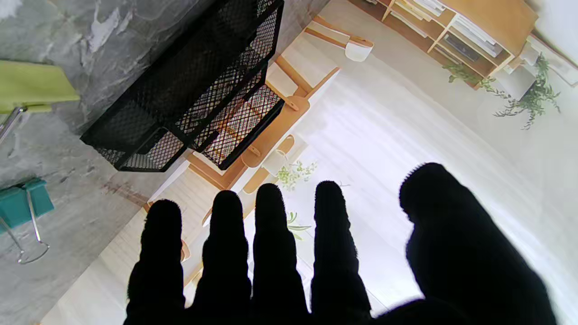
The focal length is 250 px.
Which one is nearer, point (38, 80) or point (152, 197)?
point (38, 80)

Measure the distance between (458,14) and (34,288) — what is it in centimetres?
87.3

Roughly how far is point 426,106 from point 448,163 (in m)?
0.114

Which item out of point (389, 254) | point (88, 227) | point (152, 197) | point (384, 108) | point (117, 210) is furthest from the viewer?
point (152, 197)

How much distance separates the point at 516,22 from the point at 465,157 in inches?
12.20

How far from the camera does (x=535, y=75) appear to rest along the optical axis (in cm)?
47.1

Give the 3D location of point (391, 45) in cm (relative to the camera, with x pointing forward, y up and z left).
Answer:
(49.2, 23.9, -21.7)

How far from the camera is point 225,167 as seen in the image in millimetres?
266

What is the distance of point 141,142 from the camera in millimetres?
204

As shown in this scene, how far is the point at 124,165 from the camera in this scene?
0.698ft

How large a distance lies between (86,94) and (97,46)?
3.9 cm

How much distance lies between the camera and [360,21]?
50.6cm

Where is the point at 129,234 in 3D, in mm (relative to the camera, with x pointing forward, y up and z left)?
(514, -146, 322)

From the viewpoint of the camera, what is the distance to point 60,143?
0.186 metres

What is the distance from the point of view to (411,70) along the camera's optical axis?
1.573ft

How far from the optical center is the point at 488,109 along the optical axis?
461mm

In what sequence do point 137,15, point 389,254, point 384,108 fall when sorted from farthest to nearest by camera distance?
1. point 384,108
2. point 389,254
3. point 137,15

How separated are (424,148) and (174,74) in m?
0.437

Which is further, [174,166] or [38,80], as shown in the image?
[174,166]

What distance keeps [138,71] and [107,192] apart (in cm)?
19.7

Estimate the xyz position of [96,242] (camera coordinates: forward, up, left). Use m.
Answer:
(0.435, -0.139, 0.331)

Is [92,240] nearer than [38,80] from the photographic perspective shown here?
No

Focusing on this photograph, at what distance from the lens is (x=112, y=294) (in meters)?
0.500
